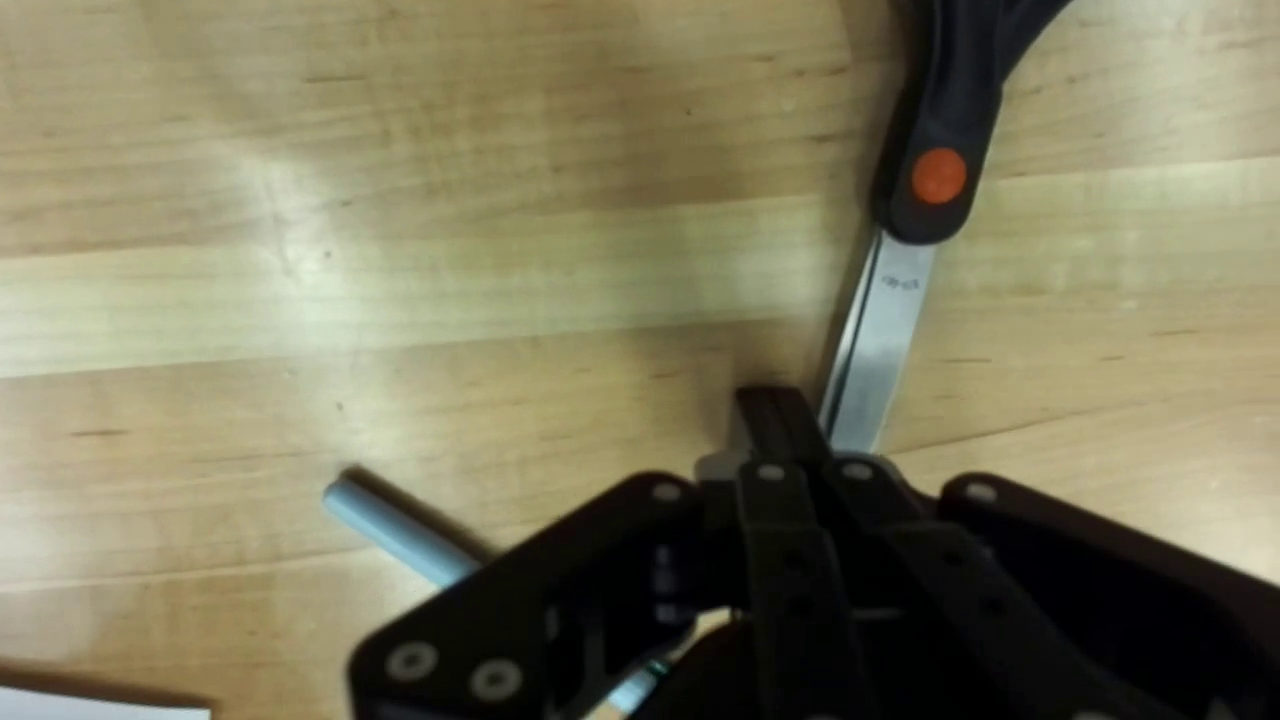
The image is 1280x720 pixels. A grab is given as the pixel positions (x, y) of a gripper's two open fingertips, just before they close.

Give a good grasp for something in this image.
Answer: [[364, 572], [431, 471]]

